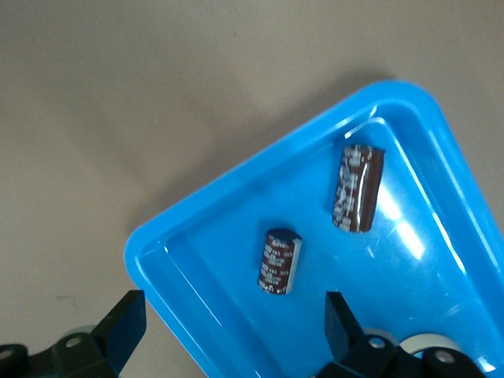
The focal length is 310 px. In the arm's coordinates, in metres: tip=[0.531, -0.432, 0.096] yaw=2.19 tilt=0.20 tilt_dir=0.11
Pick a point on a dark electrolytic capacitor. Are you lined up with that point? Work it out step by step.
Dark electrolytic capacitor: pixel (282, 244)
Spot straight below the gripper: (253, 234)
Offset right in the picture: about 0.024 m
Offset up in the picture: about 0.005 m, after correcting for the viewing angle (in raw pixels, the point is below the landing spot)
Picture right, in the arm's axes = (cos(yaw), sin(yaw)) = (cos(2.19), sin(2.19)) = (-0.580, 0.814)
Picture up, in the arm's axes = (-sin(yaw), cos(yaw)) = (-0.814, -0.580)
Move = offset right * picture right + offset up * picture up = 0.024 * (-0.580, 0.814) + 0.005 * (-0.814, -0.580) = (-0.018, 0.017) m
Target = tip + move = (0.531, -0.432) + (-0.018, 0.017) = (0.513, -0.415) m
Length of the move = sqrt((-0.018)^2 + 0.017^2) = 0.025 m
Lined up (within 0.02 m)? 0.025 >= 0.02, so no
